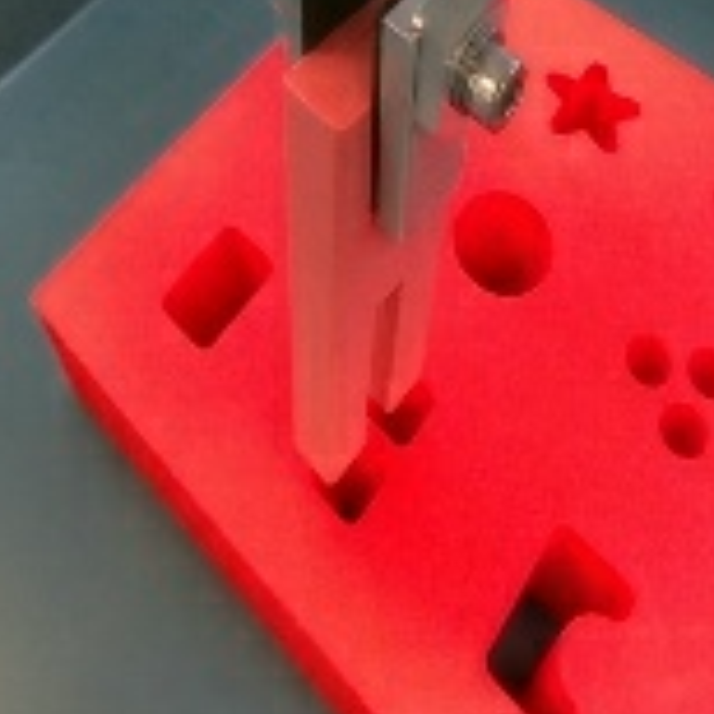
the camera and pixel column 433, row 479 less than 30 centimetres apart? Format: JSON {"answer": true}
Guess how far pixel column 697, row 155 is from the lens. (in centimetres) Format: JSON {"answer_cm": 27.3}
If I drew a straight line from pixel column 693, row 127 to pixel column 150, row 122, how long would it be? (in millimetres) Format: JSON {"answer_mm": 239}
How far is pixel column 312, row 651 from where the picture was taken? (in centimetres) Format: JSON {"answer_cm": 21.2}
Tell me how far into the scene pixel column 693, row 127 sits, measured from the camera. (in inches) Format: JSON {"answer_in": 11.0}
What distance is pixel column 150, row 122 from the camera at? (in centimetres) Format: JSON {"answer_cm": 34.4}
